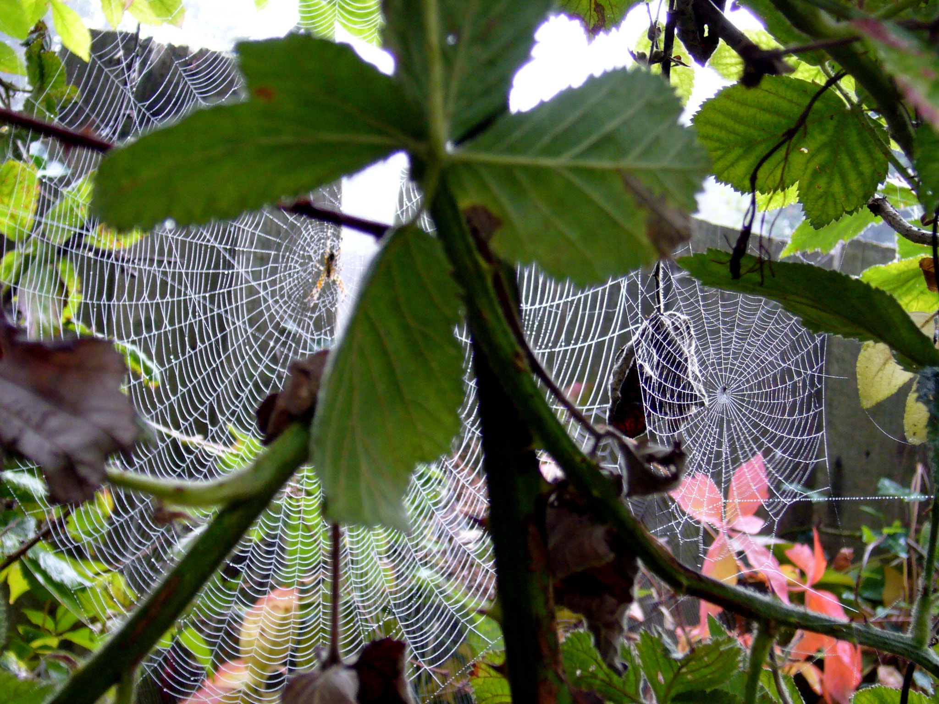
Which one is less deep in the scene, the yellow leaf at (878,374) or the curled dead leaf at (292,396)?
The curled dead leaf

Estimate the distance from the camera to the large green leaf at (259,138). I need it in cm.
17.4 cm

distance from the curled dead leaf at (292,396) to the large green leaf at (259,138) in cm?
6.0 cm

